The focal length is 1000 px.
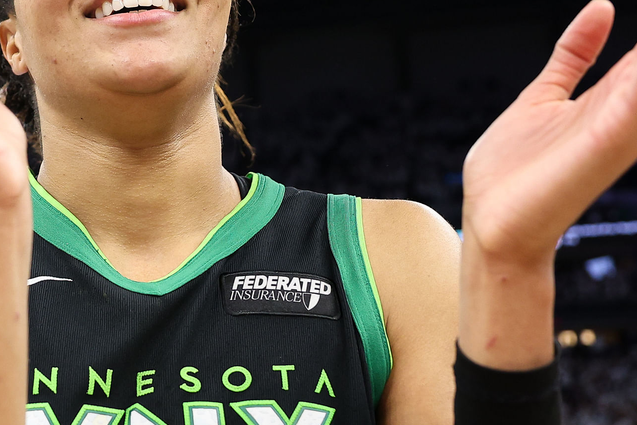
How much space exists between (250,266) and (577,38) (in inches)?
20.9

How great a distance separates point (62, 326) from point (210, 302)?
199 millimetres

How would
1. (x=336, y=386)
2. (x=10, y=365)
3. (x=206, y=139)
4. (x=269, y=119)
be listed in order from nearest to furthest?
(x=10, y=365)
(x=336, y=386)
(x=206, y=139)
(x=269, y=119)

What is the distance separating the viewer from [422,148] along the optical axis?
2361cm

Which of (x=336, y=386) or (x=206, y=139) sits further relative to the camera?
(x=206, y=139)

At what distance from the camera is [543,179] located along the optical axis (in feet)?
3.21

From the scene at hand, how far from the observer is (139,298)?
4.27 ft

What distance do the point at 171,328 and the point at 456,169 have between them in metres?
21.9

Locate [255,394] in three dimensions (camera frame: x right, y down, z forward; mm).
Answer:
(-79, 227, 1241)

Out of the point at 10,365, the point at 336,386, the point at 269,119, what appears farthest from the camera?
the point at 269,119

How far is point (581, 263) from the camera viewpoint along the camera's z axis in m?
25.0

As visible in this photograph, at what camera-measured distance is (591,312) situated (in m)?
23.0

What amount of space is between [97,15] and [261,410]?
0.58 m

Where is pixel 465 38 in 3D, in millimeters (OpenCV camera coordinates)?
(3594, -4278, 25093)

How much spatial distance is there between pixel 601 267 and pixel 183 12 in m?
24.7

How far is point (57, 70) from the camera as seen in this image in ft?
4.55

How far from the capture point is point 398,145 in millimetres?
23683

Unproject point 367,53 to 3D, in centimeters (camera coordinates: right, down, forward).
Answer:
(119, -394, 2508)

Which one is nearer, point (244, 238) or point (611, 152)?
point (611, 152)

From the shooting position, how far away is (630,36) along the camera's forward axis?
2327 centimetres

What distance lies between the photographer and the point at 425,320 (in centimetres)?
136

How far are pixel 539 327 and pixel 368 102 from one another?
77.6 ft

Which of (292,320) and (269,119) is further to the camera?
(269,119)
